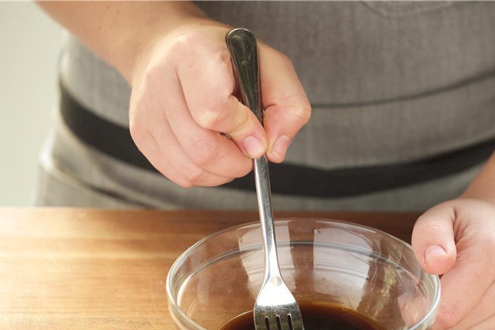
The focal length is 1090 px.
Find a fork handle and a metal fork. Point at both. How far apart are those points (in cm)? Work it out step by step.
Fork handle: at (254, 103), depth ≈ 59.7 cm
Metal fork: at (274, 289), depth ≈ 61.9 cm
Difference in the image plane ≈ 10.3 cm
Depth difference = 61.9 - 59.7 = 2.2 cm
Distance = √(difference in the image plane² + depth difference²) = √(10.3² + 2.2²) = 10.5 cm
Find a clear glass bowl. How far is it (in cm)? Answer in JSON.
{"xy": [314, 280], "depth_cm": 65.5}
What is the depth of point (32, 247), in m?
0.71
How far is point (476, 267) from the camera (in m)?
0.61
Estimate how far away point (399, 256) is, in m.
0.64
